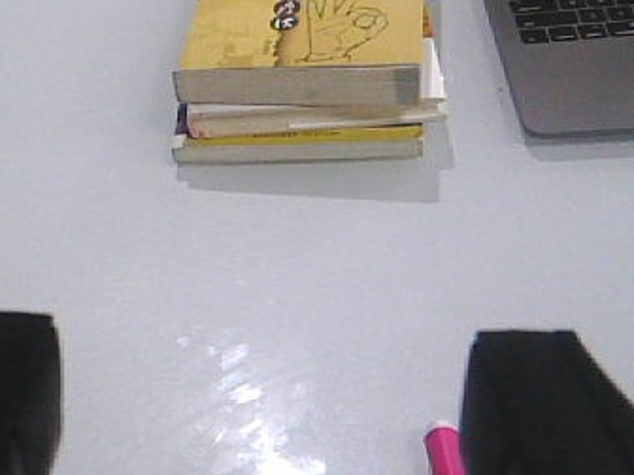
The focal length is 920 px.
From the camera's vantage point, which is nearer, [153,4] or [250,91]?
[250,91]

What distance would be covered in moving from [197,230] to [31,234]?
3.86 inches

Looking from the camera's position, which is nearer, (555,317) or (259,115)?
(555,317)

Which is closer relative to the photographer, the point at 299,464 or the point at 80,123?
the point at 299,464

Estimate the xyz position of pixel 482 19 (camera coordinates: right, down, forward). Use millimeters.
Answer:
(118, -156, 660)

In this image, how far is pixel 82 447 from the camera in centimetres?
43.7

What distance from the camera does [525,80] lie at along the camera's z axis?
59.6 centimetres

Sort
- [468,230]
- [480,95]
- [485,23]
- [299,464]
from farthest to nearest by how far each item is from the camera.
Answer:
[485,23] → [480,95] → [468,230] → [299,464]

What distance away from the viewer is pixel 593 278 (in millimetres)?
492

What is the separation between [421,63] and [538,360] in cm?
42.7

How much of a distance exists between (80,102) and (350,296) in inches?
9.88

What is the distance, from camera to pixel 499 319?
1.561 feet

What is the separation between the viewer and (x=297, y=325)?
479 mm

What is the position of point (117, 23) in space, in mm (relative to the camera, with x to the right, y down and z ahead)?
(-150, -161, 682)

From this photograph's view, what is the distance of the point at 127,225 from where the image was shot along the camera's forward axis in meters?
0.536

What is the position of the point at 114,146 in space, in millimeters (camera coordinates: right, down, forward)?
(-130, -59, 585)

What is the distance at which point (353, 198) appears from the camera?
54.1cm

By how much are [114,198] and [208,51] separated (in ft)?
0.345

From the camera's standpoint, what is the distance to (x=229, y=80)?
535 millimetres

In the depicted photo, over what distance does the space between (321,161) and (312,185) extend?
2.2 centimetres

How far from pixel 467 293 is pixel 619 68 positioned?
0.686 feet

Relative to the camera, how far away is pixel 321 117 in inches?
21.73

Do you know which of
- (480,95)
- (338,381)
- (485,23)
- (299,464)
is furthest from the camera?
(485,23)
